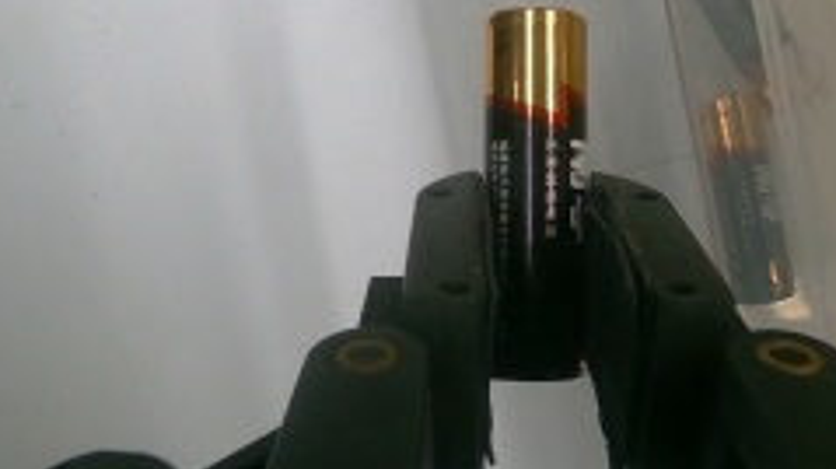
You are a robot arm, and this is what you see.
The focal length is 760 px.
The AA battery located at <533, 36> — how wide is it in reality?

~1.1 centimetres

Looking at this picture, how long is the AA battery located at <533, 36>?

~4.4 centimetres

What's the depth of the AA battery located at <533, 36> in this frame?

~8.7 centimetres

